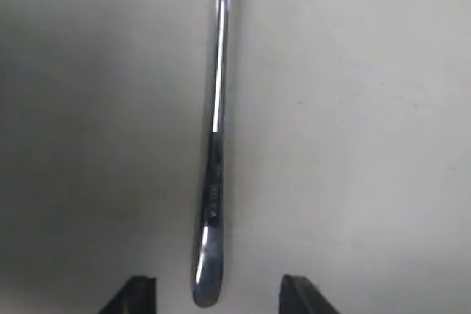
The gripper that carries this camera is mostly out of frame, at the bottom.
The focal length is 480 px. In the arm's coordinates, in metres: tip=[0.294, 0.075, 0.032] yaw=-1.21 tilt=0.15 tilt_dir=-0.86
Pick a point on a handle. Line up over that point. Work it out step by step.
Handle: at (213, 164)
Going straight down, the gripper lands at: (199, 235)
Offset right in the picture ≈ 0.004 m
Offset up in the picture ≈ 0.024 m
Picture right, in the arm's axes = (cos(yaw), sin(yaw)) = (cos(-1.21), sin(-1.21)) = (0.353, -0.936)
Picture up, in the arm's axes = (-sin(yaw), cos(yaw)) = (0.936, 0.353)
Move = offset right · picture right + offset up · picture up = 0.004 · (0.353, -0.936) + 0.024 · (0.936, 0.353) = (0.024, 0.005) m
New position = tip + move = (0.294, 0.075) + (0.024, 0.005) = (0.318, 0.080) m
Distance to move = √(0.024² + 0.005²) = 0.025 m
Lined up to begin with (within 0.02 m)? 0.025 ≥ 0.02, so no
